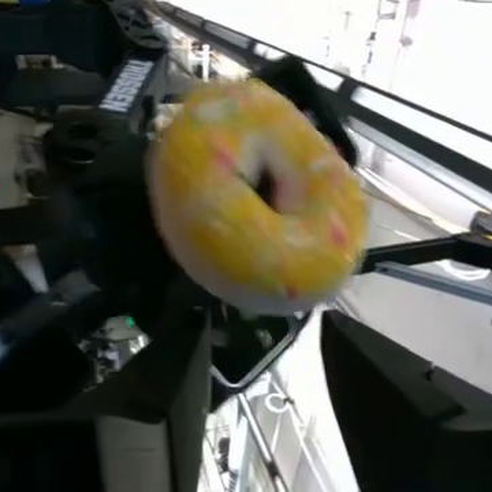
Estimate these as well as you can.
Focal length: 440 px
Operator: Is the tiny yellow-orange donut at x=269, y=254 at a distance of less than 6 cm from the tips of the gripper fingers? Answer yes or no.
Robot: Yes
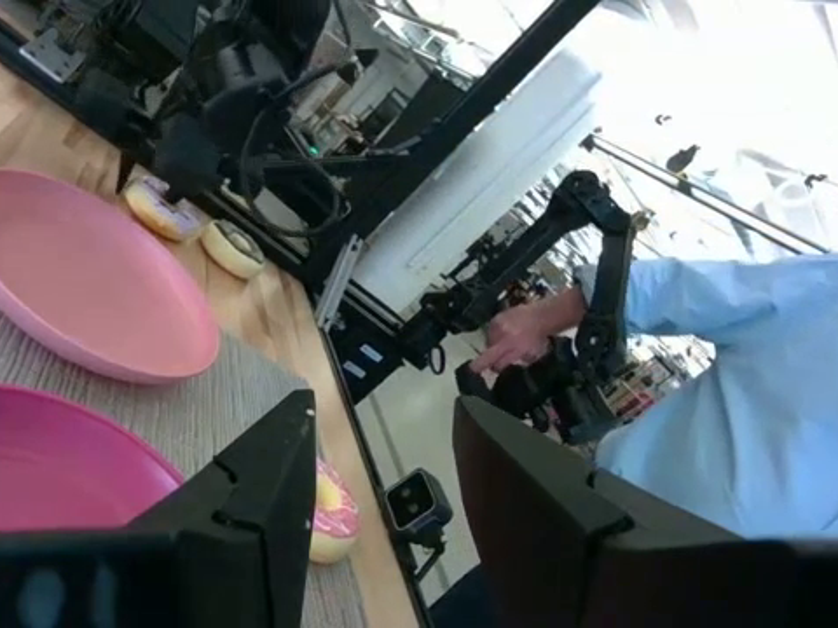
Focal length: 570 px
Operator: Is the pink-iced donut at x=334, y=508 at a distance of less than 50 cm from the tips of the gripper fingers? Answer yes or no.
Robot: Yes
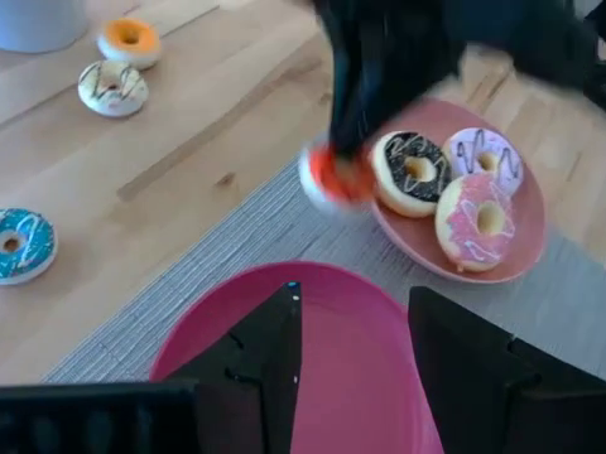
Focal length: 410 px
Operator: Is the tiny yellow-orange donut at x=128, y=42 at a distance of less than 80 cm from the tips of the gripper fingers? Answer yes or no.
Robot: Yes
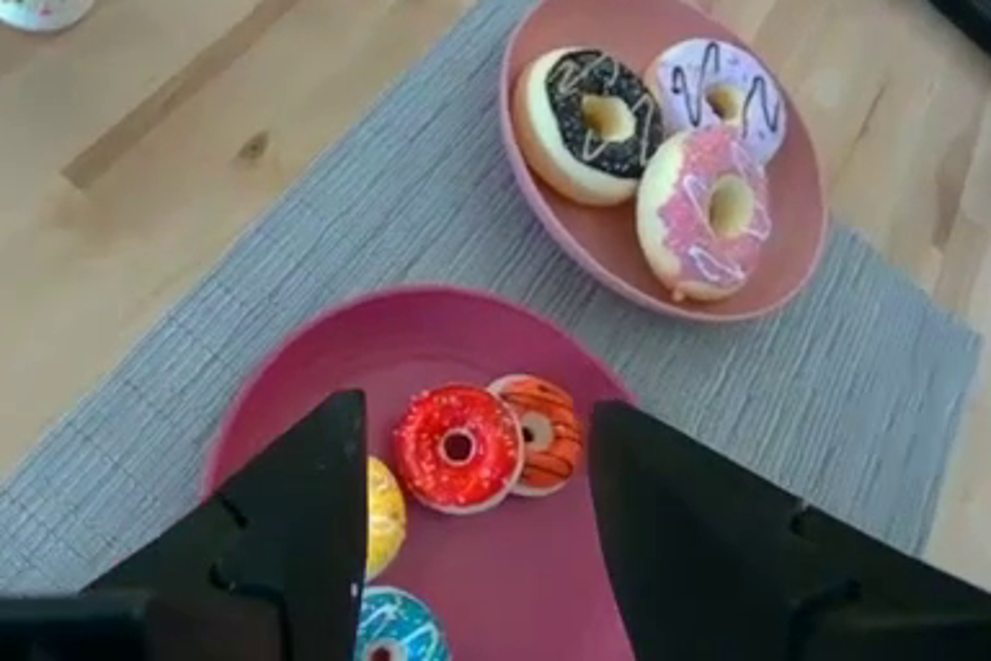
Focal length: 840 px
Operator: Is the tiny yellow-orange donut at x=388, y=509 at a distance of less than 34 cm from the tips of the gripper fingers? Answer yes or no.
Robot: Yes
